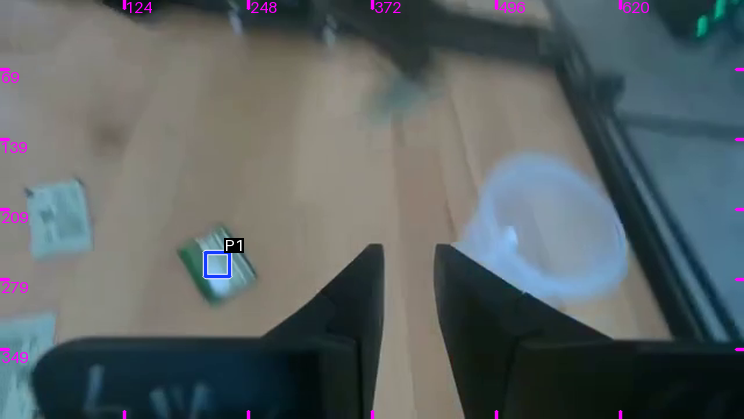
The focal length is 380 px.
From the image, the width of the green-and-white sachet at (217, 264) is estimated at 3.9 cm.
